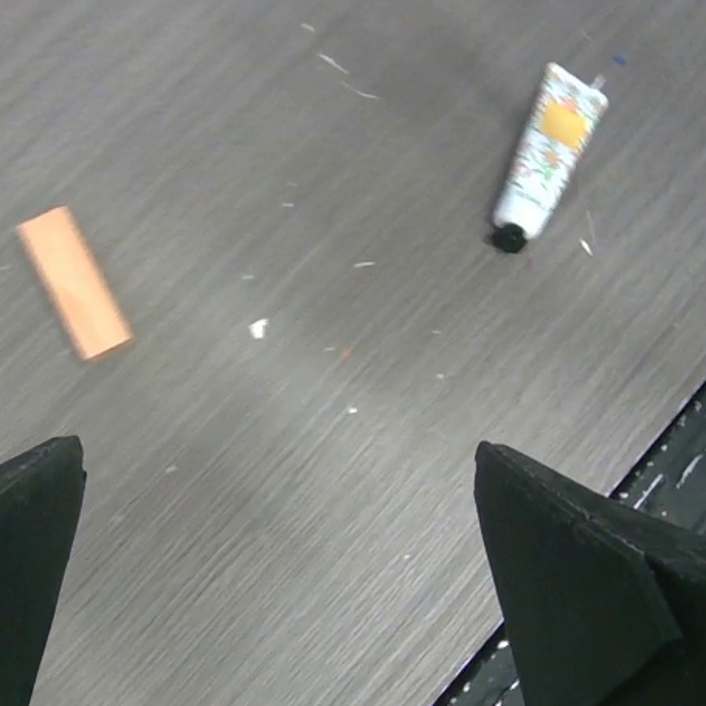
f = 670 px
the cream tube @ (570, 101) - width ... 0.031 meters
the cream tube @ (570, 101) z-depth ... 0.367 meters
